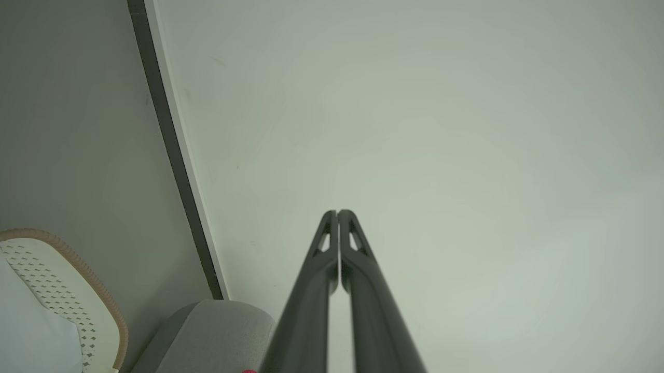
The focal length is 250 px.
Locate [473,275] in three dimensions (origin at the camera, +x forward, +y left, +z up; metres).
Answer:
(0.902, -0.504, -0.281)

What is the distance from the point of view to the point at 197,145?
0.721m

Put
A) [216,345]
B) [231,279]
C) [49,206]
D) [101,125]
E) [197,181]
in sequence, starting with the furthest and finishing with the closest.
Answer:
1. [231,279]
2. [197,181]
3. [216,345]
4. [101,125]
5. [49,206]

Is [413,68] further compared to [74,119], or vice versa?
[413,68]

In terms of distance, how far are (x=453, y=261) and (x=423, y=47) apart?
2.229ft

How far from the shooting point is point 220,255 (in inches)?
35.69

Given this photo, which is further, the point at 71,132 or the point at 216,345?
the point at 216,345

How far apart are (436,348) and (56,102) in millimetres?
1442

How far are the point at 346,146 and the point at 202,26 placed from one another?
17.97 inches

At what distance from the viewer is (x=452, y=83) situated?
0.626 meters

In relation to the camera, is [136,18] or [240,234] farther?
[240,234]

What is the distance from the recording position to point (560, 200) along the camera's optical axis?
752 mm

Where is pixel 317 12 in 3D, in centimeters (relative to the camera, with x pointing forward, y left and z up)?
(56.8, 3.6, 42.2)

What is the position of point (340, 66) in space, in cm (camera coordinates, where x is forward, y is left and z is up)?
(61.8, -1.7, 32.2)

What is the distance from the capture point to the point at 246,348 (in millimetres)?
616

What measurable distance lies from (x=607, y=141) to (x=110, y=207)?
4.155 feet

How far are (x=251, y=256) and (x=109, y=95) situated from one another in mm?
603

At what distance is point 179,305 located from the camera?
79.4cm

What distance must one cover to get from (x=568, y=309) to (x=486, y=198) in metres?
0.662

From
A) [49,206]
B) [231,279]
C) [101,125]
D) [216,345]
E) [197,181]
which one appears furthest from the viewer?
[231,279]

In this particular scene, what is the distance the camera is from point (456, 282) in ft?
3.015

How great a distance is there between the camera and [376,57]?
0.607 meters

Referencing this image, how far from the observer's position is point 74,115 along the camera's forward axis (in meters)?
0.458
